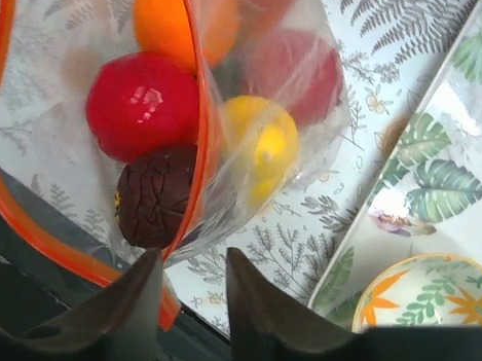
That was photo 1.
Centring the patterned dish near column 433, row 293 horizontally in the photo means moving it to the left.
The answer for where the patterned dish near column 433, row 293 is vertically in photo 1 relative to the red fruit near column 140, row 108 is down.
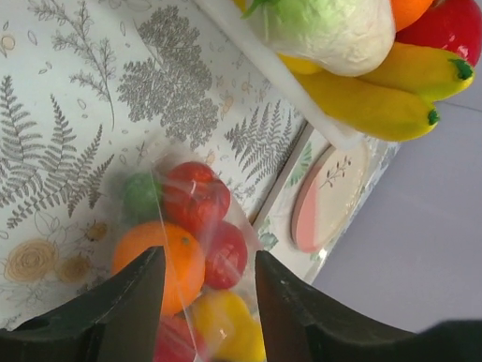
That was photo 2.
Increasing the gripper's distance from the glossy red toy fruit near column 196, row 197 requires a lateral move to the right.
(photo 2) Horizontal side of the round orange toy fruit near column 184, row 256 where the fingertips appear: right
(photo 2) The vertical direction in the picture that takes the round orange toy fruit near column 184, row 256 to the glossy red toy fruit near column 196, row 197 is up.
